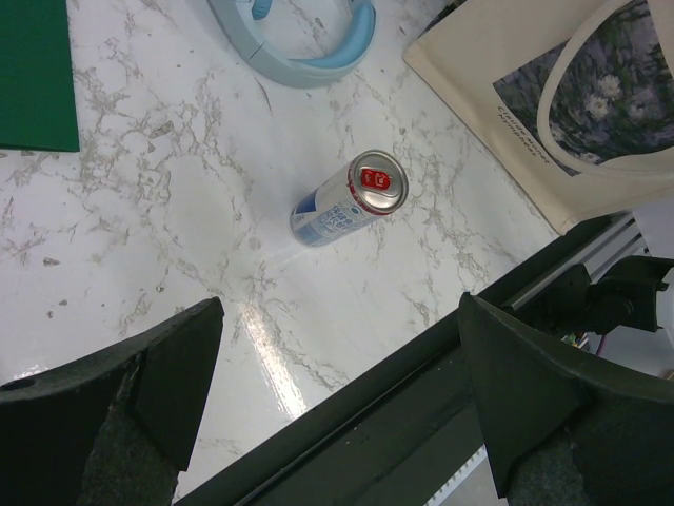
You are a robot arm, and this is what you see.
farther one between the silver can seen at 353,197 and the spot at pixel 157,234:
the spot at pixel 157,234
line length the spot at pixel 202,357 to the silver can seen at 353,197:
20.3 cm
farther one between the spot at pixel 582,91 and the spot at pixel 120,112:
the spot at pixel 582,91
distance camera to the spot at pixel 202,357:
13.1 cm
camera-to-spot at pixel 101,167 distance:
35.0 cm
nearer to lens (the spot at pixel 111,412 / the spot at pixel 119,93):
the spot at pixel 111,412
